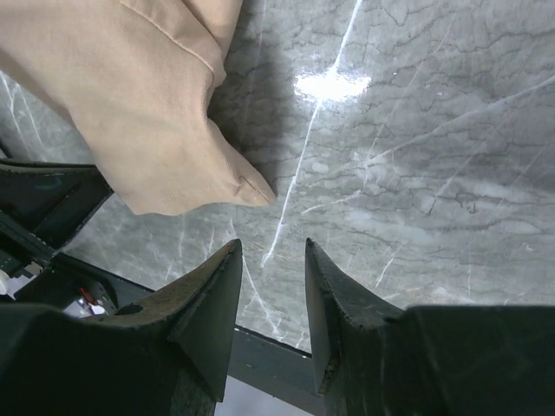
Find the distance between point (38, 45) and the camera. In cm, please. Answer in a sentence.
Seen from the camera, point (38, 45) lies at a depth of 17.5 cm.
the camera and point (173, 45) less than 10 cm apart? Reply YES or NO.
NO
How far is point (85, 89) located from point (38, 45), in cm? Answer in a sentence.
The vector from point (85, 89) to point (38, 45) has a length of 3.0 cm.
